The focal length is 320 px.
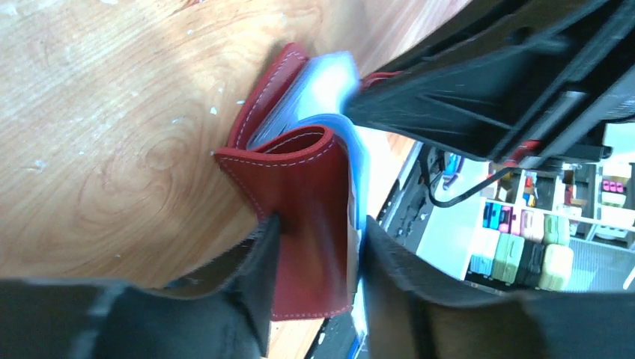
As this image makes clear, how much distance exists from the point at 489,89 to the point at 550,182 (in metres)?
4.846

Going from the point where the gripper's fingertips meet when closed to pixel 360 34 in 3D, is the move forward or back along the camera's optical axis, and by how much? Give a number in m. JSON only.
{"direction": "forward", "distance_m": 0.055}

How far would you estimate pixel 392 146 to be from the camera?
0.278 metres

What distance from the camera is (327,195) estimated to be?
123mm

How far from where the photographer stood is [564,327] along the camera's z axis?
32 mm

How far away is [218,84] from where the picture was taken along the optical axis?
0.124 meters

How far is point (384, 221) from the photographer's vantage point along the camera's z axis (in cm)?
29.2

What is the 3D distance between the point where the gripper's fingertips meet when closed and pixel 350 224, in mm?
36

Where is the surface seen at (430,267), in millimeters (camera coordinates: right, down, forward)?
(30, 24, 90)

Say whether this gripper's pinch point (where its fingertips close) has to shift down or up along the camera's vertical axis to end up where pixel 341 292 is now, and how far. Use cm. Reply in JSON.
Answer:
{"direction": "down", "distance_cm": 3.0}

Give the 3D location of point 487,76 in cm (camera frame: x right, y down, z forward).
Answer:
(7.5, -4.9, 14.8)

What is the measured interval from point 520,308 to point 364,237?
0.274ft

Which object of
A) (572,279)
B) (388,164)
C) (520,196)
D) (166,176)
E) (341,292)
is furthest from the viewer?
(520,196)

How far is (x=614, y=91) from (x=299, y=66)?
13.2 centimetres

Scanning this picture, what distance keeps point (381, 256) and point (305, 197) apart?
0.039m

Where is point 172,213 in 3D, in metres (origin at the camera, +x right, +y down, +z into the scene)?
(-0.055, 0.011, 0.117)

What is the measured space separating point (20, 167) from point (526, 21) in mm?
173

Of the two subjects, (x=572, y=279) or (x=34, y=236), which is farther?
(x=572, y=279)

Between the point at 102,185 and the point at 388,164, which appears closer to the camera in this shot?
the point at 102,185

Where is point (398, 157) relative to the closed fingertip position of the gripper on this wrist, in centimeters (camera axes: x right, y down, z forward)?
(7.0, -4.0, 14.5)

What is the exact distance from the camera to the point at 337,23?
0.181m

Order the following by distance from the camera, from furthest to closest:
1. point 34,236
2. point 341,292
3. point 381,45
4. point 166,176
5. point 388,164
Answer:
point 388,164 → point 381,45 → point 341,292 → point 166,176 → point 34,236

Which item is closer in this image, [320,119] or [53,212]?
[53,212]

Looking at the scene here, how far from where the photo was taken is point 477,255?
3912 mm

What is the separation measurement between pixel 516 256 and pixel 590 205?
111.5 centimetres

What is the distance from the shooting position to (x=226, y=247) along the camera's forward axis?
141 millimetres

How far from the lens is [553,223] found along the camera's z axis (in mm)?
3841
